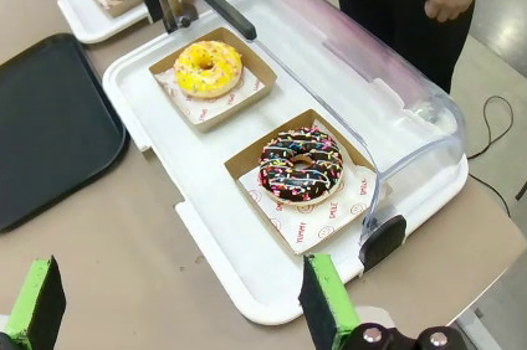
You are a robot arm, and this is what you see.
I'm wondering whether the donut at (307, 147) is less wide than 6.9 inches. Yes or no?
yes
